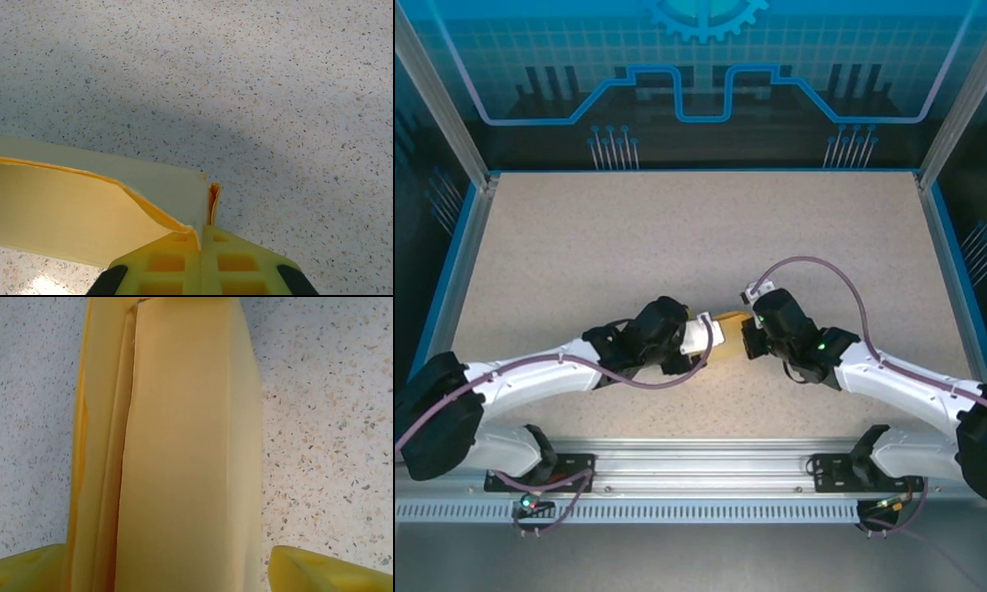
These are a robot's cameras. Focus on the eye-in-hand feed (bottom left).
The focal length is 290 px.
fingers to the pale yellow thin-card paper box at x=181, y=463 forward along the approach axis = 1.6 centimeters
